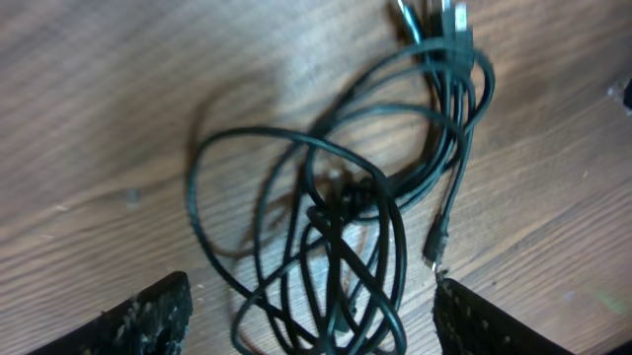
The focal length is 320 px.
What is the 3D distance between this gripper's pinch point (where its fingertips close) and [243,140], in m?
0.11

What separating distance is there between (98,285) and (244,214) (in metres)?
0.10

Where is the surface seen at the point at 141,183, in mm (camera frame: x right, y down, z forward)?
(-96, 3, 176)

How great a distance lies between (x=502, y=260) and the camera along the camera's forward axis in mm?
253

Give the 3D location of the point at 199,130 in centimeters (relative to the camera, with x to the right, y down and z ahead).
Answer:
(-6.3, -2.6, 17.2)

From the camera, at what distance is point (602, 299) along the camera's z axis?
29.6 cm

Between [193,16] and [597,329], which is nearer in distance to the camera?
[193,16]

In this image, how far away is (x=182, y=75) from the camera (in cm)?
16.1

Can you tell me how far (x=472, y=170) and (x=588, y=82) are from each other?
0.315 feet

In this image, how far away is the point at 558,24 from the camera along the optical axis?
194 mm

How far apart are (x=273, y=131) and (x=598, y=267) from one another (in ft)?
1.02

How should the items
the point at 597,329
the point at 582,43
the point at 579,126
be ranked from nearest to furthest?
the point at 582,43, the point at 579,126, the point at 597,329

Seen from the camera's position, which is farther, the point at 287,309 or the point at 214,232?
the point at 287,309

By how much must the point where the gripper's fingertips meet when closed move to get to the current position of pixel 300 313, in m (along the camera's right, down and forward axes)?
(-0.010, 0.063, 0.134)

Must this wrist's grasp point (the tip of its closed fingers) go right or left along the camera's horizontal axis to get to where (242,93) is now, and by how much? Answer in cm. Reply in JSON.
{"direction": "left", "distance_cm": 3.8}

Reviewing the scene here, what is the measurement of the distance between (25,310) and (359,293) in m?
0.20

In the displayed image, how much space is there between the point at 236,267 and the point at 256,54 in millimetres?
129

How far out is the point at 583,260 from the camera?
27.3cm

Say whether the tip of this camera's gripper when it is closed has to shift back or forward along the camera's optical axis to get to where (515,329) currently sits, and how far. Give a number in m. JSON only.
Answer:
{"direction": "back", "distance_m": 0.033}

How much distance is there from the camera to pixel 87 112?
0.16 metres

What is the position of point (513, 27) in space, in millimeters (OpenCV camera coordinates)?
(117, -90, 189)

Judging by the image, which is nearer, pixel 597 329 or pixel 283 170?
pixel 283 170

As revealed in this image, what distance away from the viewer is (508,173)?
0.737 feet

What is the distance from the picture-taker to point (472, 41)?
18.6 cm

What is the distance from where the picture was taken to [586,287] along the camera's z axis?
28.5 cm

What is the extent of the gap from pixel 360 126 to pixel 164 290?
14.0 cm

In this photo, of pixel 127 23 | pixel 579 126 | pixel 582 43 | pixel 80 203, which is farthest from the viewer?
pixel 579 126
